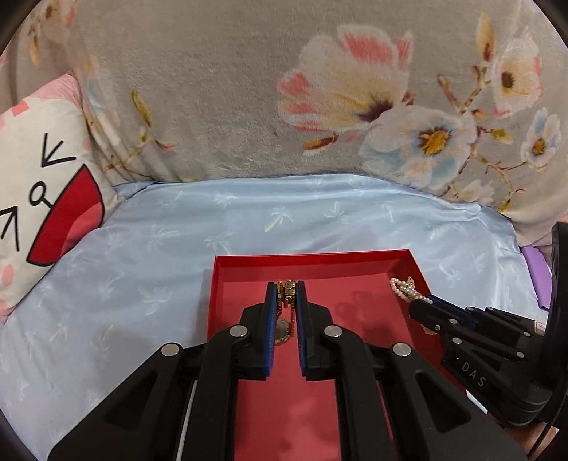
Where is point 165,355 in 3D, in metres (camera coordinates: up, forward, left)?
(-0.040, 0.057, 0.038)

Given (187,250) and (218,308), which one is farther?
(187,250)

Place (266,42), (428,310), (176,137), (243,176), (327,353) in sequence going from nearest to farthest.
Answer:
1. (327,353)
2. (428,310)
3. (266,42)
4. (176,137)
5. (243,176)

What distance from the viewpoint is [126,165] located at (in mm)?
353

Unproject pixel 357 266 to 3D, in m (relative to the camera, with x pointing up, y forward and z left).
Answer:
(-0.045, 0.270, -0.093)

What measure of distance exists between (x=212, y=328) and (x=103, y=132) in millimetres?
407

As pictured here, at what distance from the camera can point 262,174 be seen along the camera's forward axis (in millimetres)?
387

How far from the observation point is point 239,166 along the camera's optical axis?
0.375 m

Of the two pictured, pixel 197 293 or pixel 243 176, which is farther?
pixel 243 176

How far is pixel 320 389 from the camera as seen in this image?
18.1 centimetres

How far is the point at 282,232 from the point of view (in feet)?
1.014

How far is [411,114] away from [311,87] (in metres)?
0.155

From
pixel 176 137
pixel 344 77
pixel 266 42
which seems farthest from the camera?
pixel 176 137

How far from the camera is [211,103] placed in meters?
0.274

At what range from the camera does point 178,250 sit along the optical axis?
0.915 ft

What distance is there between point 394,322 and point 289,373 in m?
0.142

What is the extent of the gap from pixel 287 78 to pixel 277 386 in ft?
1.172

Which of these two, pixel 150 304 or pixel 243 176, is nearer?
pixel 150 304

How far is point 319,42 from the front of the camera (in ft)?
0.653

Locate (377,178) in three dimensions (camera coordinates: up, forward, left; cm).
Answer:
(9.6, 38.1, -17.2)

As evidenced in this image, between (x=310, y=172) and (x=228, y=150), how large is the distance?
0.146 meters

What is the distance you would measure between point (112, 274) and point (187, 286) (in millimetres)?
123

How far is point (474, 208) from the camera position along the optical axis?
38.5 cm
